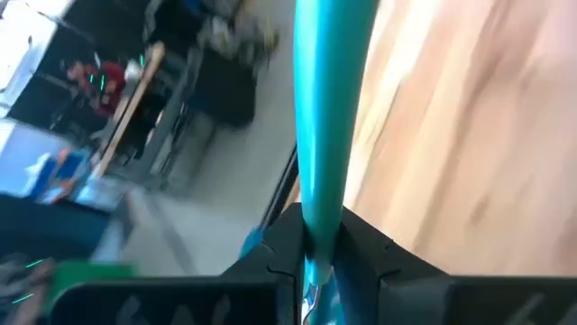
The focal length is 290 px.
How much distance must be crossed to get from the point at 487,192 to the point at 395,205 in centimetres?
9.5

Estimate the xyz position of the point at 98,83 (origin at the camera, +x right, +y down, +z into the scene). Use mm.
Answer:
(-2039, -867, 3065)

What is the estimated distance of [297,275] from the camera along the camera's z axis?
0.068m

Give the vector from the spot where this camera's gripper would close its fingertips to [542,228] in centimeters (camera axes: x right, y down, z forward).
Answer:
(19.8, 3.4, 13.0)

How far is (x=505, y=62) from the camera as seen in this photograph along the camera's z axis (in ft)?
1.029

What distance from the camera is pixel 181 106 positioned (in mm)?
2521

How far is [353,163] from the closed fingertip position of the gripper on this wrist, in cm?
31.7

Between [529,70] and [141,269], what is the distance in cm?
343.4

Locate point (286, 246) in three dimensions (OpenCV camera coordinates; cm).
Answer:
(-0.1, 2.0, 7.2)

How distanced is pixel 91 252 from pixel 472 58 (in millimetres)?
4915

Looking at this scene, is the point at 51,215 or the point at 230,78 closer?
the point at 230,78

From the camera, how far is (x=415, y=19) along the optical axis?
1.426 ft

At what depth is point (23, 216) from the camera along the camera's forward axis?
367.5 centimetres

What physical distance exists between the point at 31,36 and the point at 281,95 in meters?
2.532

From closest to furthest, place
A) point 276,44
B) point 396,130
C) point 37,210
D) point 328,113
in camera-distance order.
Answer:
point 328,113, point 396,130, point 276,44, point 37,210

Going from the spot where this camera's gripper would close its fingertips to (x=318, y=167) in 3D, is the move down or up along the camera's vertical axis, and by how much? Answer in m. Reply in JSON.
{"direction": "up", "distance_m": 0.019}

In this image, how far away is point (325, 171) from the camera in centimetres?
7.1

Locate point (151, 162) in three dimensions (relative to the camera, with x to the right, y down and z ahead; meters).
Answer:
(-1.256, -0.022, 2.626)

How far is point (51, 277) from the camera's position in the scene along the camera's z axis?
2578 millimetres

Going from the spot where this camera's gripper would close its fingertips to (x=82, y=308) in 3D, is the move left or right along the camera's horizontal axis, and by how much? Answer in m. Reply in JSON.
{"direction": "left", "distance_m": 0.036}

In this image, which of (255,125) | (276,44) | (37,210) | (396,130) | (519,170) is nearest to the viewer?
(519,170)

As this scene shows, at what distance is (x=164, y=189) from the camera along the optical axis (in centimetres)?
288.0

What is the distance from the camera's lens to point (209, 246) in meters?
2.228

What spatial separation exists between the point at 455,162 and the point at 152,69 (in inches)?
103.52

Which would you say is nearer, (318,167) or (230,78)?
(318,167)

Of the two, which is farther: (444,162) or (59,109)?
(59,109)

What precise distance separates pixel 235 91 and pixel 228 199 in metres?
0.905
